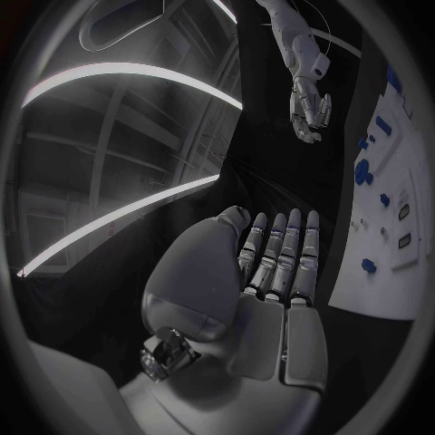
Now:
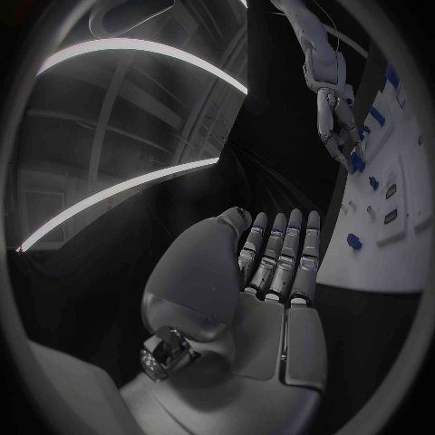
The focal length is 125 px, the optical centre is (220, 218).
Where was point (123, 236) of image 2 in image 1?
[126, 264]
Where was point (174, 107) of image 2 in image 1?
[172, 128]
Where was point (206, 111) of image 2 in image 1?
[203, 129]
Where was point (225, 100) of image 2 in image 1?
[221, 117]
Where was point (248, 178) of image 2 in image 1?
[250, 194]
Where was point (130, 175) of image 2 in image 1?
[132, 198]
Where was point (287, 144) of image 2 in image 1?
[286, 155]
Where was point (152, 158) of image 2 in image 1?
[153, 180]
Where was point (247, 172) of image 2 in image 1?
[248, 188]
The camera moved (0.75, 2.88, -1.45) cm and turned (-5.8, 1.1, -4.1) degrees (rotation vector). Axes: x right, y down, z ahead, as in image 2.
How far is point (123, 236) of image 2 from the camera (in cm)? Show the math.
Match in image 1: (126, 264)
Lens distortion: too large to triangulate
Depth: about 61.9 cm
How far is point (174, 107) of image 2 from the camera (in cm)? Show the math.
Match in image 1: (172, 128)
Lens distortion: too large to triangulate
Depth: about 194.7 cm
